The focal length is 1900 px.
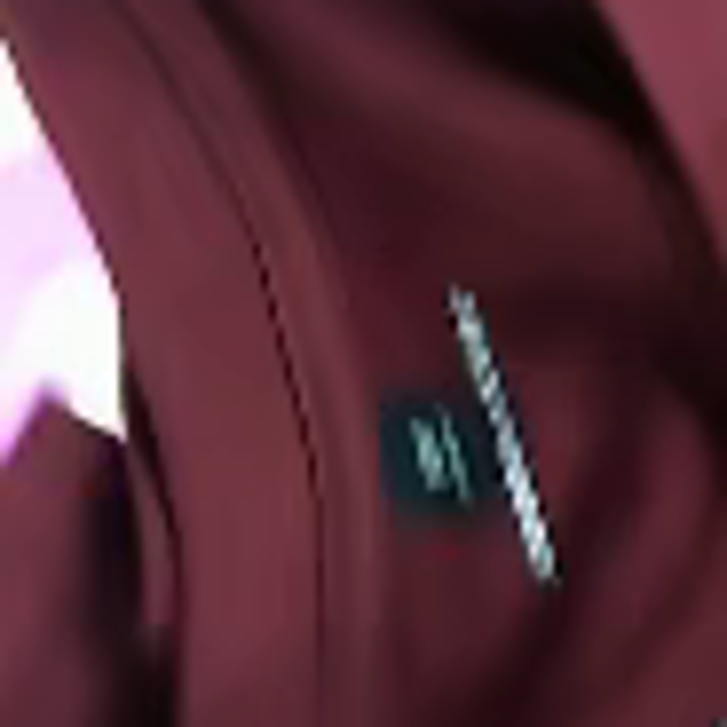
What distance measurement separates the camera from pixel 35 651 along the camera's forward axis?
0.27 metres

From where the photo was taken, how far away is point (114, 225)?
0.27m

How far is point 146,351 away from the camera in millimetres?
271

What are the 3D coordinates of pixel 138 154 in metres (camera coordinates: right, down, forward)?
(-0.032, -0.029, 0.270)

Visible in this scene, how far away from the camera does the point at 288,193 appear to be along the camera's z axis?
0.28 metres

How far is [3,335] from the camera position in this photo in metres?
0.27

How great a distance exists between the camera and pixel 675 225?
29.1cm

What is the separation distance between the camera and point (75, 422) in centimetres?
27.0

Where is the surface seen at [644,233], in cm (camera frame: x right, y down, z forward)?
(4.2, -2.0, 29.1)

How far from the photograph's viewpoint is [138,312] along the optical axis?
0.27m

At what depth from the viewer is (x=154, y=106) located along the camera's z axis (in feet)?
0.89
